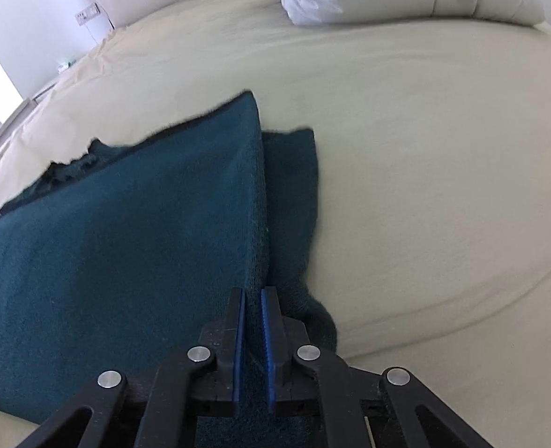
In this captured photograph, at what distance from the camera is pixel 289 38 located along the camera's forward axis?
378mm

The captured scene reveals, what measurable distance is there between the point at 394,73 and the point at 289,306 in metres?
0.262

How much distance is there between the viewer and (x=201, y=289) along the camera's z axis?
0.487ft

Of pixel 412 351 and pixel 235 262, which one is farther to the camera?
pixel 235 262

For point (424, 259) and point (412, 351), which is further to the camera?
point (424, 259)

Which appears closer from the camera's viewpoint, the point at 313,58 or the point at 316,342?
the point at 316,342

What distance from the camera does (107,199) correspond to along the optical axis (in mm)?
215

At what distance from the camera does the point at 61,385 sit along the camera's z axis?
12.3 cm

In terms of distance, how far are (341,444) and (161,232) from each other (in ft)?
0.539

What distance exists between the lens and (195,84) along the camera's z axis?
0.336 meters

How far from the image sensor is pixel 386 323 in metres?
0.125

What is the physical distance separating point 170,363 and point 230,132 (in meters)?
0.197

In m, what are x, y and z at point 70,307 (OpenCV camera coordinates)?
(-0.137, 0.057, 0.155)

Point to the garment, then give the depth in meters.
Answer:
(110,249), 0.178 meters

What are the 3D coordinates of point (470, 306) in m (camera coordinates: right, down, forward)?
(0.099, 0.040, 0.118)

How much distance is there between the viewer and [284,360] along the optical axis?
0.237 ft

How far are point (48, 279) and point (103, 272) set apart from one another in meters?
0.062

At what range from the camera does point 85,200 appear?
0.733ft
